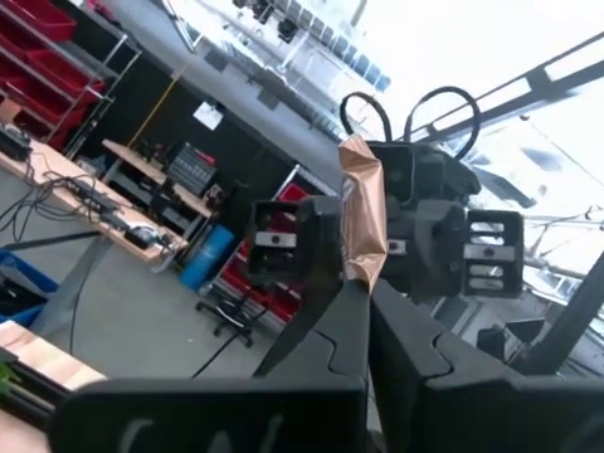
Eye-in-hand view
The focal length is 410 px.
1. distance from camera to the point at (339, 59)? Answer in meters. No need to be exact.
Roughly 4.08 meters.
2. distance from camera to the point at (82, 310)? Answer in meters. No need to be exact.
Roughly 2.68 meters.
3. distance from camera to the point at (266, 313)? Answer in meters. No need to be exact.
Roughly 4.09 meters.
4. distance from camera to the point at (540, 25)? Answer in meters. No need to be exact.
Roughly 2.27 meters.
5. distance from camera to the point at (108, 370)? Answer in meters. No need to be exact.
Roughly 2.31 meters.
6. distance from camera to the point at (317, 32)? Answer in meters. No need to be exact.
Roughly 3.84 meters.
